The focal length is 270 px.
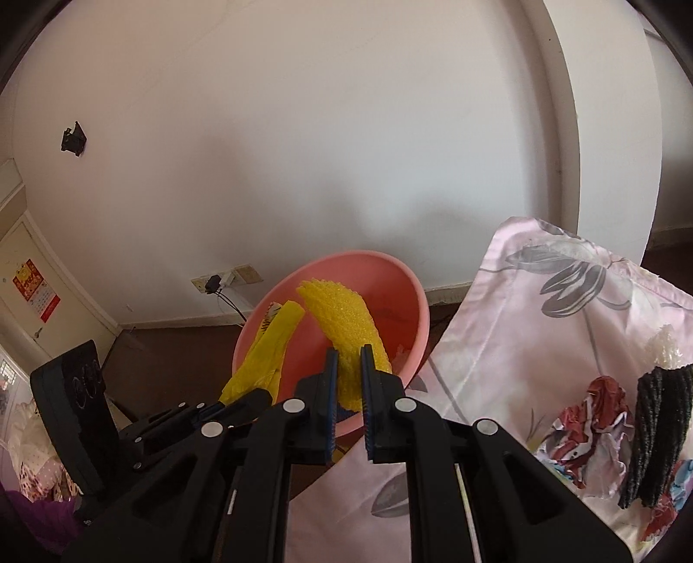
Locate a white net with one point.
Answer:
(665, 347)

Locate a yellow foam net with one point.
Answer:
(347,329)

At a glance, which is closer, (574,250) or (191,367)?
(574,250)

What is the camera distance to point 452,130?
45.7cm

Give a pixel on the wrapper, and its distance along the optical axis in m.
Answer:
[264, 355], 0.181 m

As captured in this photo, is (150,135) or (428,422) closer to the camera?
(428,422)

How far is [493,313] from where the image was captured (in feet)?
0.715

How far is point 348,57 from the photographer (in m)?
0.385

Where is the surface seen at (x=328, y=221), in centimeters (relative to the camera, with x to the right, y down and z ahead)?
(-5.5, -17.7, 71.6)

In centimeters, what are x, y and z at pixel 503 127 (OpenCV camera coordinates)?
(32.3, -33.0, 41.4)

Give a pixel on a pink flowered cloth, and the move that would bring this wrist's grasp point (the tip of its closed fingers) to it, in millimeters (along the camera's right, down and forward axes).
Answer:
(542, 312), offset (177, -12, 68)

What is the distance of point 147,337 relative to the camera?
178.0cm

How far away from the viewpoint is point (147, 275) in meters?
1.195

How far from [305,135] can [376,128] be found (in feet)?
0.538

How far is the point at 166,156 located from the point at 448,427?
93.9 cm

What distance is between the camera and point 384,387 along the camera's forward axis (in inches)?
3.54

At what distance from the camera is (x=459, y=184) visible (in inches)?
21.57

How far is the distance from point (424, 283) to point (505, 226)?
0.551 meters

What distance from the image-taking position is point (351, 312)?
0.138 metres

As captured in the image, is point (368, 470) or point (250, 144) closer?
point (368, 470)

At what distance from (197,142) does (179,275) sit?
2.439 ft

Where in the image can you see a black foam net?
(658,433)
